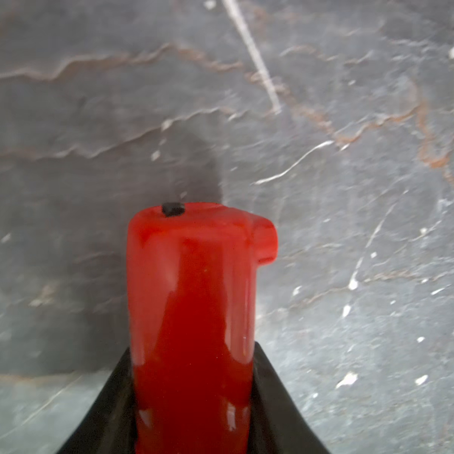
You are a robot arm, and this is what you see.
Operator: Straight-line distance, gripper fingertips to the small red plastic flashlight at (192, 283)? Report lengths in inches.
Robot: 2.0in
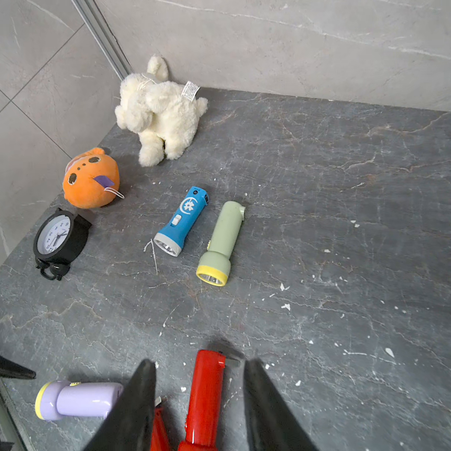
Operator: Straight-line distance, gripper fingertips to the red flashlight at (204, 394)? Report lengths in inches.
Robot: 9.2in
